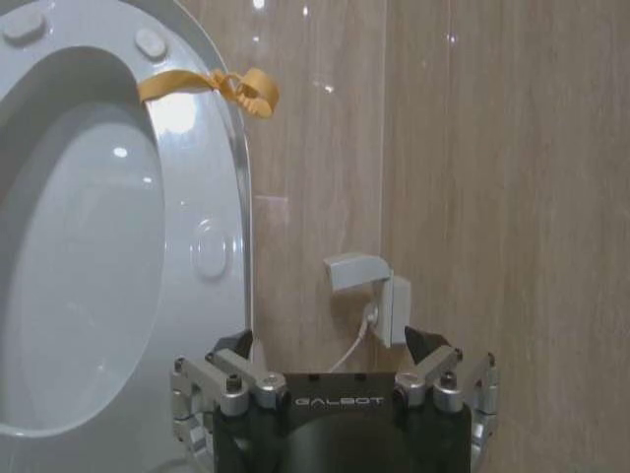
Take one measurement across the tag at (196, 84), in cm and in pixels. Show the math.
True span ≈ 14.6 cm
Edges: (148, 78), (278, 96)
Apparent span = √((278 − 148)² + (96 − 78)²) = 131 px
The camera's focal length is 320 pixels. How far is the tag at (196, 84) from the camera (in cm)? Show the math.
Distance from the camera = focal length × true span / apparent span = 320 × 14.6 / 131 = 35.7 cm
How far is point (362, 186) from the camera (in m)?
0.723
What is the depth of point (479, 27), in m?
0.440
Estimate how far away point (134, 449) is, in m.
0.301
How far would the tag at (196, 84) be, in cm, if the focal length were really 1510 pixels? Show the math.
Distance from the camera = focal length × true span / apparent span = 1510 × 14.6 / 131 = 168.3 cm
